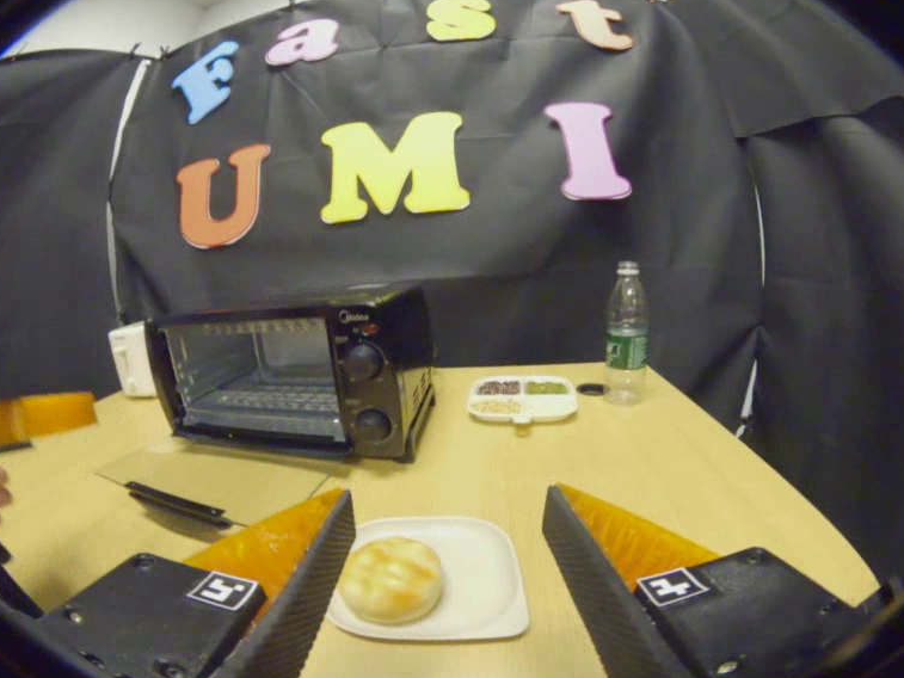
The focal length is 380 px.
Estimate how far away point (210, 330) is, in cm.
40.2
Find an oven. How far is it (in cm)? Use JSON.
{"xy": [296, 375], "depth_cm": 63.3}
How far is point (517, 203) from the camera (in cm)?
78.6
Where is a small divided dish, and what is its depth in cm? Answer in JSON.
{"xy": [526, 398], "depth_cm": 54.0}
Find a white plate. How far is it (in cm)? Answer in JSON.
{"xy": [489, 601], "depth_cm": 20.2}
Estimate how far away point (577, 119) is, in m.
0.72
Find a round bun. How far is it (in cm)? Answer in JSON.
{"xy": [392, 578], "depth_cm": 19.3}
